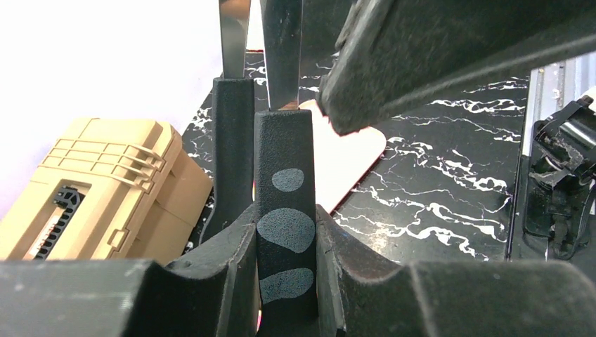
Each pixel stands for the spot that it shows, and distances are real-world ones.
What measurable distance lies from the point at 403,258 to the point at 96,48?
0.69 metres

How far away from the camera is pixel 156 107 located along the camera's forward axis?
0.72m

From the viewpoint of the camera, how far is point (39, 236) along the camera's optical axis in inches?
17.65

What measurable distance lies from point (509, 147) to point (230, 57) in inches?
20.55

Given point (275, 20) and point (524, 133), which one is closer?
point (275, 20)

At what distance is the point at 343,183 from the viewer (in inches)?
21.74

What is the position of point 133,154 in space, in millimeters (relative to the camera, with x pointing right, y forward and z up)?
(-239, 453, 25)

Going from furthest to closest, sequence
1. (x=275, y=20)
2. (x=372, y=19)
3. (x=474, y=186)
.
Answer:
(x=474, y=186) → (x=275, y=20) → (x=372, y=19)

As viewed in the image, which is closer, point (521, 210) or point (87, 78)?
point (521, 210)

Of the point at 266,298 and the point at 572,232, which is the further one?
the point at 572,232

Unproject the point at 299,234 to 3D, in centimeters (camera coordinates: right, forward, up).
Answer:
(0.2, 10.6, -2.2)

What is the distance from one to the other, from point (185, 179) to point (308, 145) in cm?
49.6

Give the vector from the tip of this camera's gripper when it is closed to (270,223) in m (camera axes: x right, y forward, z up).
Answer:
(-0.005, -0.045, 0.000)

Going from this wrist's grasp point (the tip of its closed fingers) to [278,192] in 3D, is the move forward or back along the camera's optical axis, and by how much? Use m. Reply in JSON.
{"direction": "back", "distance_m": 0.046}

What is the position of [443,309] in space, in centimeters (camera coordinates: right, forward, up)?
(1.5, 3.0, -1.4)

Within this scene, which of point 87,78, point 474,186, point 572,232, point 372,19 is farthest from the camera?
point 87,78

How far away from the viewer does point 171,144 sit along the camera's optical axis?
49.1cm

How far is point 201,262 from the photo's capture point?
0.250 ft

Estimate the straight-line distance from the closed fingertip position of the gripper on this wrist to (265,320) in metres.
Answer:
0.06

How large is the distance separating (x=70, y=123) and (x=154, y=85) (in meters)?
0.21

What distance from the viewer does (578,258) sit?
1.291 feet

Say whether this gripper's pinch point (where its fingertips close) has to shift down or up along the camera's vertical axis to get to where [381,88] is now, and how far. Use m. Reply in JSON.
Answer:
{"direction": "up", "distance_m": 0.039}

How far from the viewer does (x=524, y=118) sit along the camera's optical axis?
0.51 meters

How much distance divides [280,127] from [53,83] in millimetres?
637

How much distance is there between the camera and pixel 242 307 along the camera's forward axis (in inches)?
3.13

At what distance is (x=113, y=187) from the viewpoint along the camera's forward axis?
0.43 metres

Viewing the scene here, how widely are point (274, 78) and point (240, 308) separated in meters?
0.07
